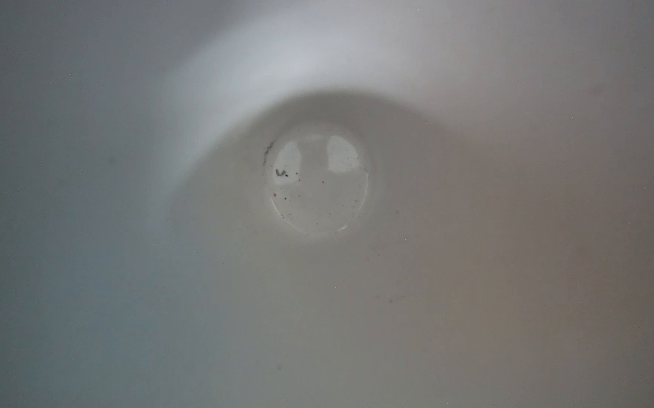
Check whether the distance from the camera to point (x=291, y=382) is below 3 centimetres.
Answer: Nope
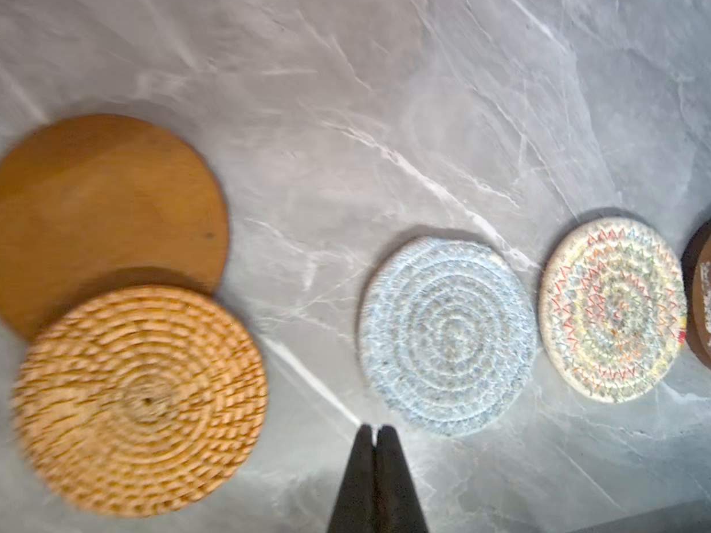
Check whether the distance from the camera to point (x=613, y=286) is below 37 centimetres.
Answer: Yep
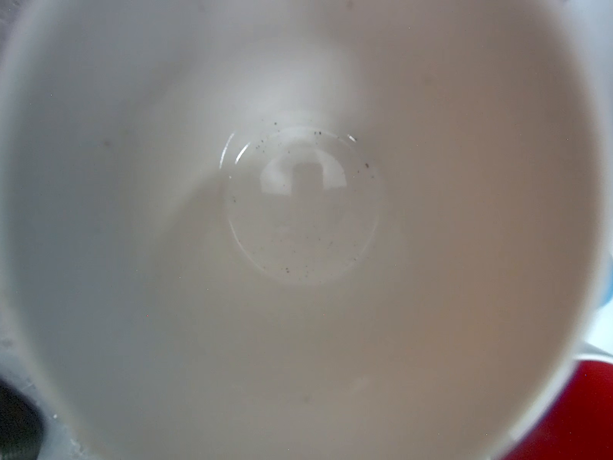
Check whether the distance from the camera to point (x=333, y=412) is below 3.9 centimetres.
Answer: Nope
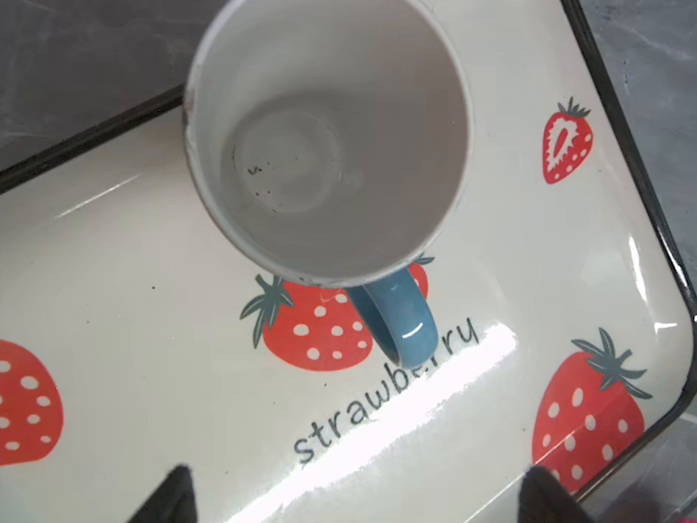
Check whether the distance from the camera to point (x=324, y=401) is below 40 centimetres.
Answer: Yep
